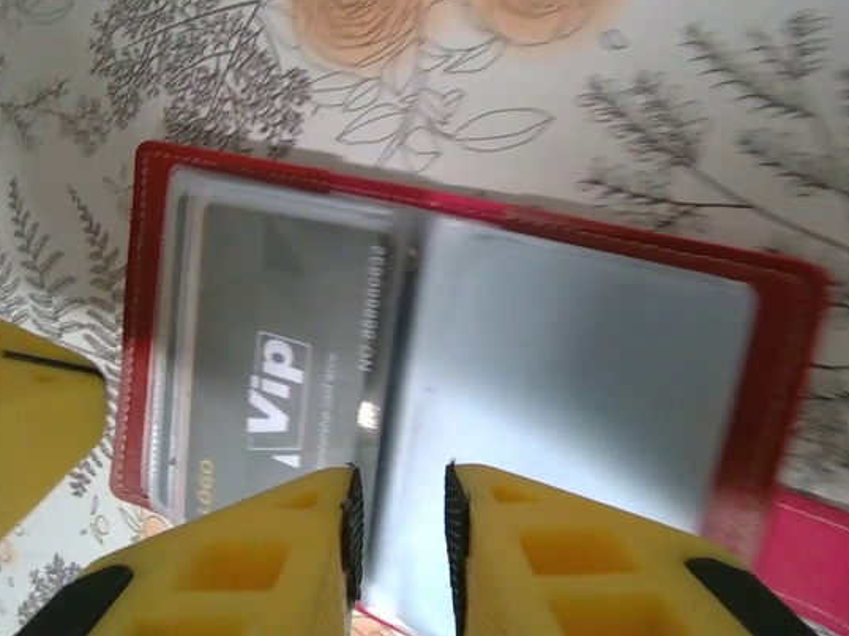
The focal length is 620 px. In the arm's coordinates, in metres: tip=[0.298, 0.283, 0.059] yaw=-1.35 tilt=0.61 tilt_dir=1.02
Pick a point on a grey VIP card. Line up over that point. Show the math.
Grey VIP card: at (286, 302)
Where the gripper would land: (483, 428)
Offset right in the image ≈ -0.047 m
Offset up in the image ≈ 0.025 m
Image right, in the arm's axes = (cos(yaw), sin(yaw)) = (cos(-1.35), sin(-1.35)) = (0.219, -0.976)
Image up, in the arm's axes = (-sin(yaw), cos(yaw)) = (0.976, 0.219)
Move = offset right * image right + offset up * image up = -0.047 * (0.219, -0.976) + 0.025 * (0.976, 0.219) = (0.014, 0.051) m
New position = tip + move = (0.298, 0.283) + (0.014, 0.051) = (0.312, 0.334) m
Distance to move = sqrt(0.014^2 + 0.051^2) = 0.053 m
Already lined up (within 0.02 m)? 0.053 >= 0.02, so no
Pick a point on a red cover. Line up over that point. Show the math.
Red cover: at (791, 286)
Where the gripper would land: (483, 428)
Offset right in the image ≈ 0.055 m
Offset up in the image ≈ 0.029 m
Image right, in the arm's axes = (cos(yaw), sin(yaw)) = (cos(-1.35), sin(-1.35)) = (0.219, -0.976)
Image up, in the arm's axes = (-sin(yaw), cos(yaw)) = (0.976, 0.219)
Move = offset right * image right + offset up * image up = 0.055 * (0.219, -0.976) + 0.029 * (0.976, 0.219) = (0.040, -0.047) m
New position = tip + move = (0.298, 0.283) + (0.040, -0.047) = (0.338, 0.236) m
Distance to move = sqrt(0.040^2 + (-0.047)^2) = 0.062 m
Already lined up (within 0.02 m)? 0.062 >= 0.02, so no
